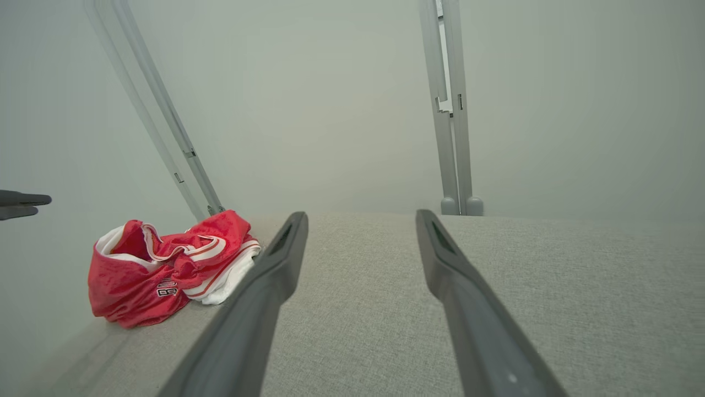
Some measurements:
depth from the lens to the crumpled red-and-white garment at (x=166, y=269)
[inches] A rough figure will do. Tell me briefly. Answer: About 15 inches from the camera.
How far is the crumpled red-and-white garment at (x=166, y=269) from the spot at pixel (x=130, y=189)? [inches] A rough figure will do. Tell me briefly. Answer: Best guess: 23 inches.
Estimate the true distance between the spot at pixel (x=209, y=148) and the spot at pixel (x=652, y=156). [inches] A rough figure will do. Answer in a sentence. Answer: The distance is about 52 inches.
